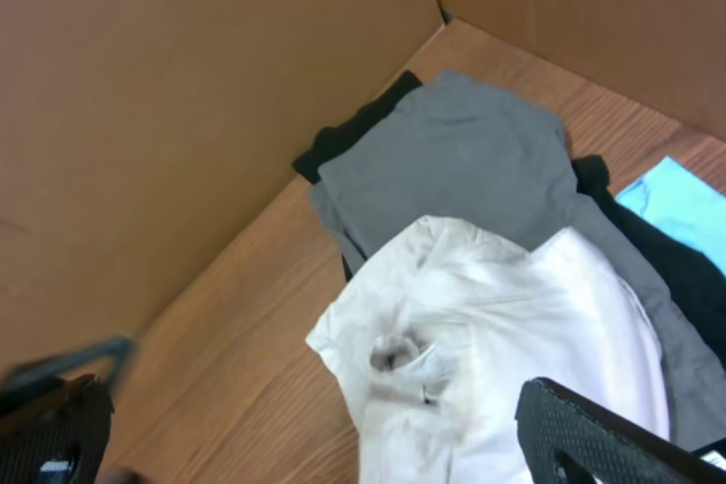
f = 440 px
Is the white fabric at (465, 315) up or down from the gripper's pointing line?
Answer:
down
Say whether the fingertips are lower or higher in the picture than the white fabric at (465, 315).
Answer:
lower
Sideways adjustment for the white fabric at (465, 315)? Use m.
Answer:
right by 0.160
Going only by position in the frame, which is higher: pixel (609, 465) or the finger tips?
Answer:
the finger tips
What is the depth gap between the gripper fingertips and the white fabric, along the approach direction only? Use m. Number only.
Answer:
0.319
